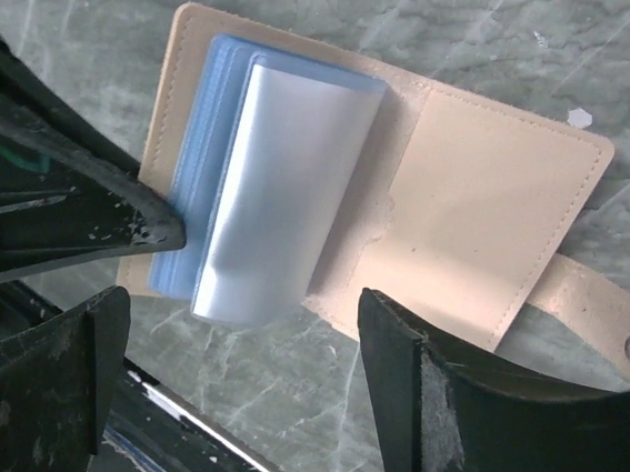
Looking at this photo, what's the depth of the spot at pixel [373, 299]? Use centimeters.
Roughly 13.2 centimeters.
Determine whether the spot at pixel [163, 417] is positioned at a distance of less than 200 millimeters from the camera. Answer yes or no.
No.
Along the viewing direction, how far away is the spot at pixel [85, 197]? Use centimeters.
Roughly 14.5 centimeters.
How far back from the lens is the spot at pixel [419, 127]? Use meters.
Roughly 0.181 meters.
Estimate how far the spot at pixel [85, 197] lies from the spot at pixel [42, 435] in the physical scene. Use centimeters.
Roughly 8.1 centimeters.
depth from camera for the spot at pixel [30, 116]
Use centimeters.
Roughly 13.2 centimeters.
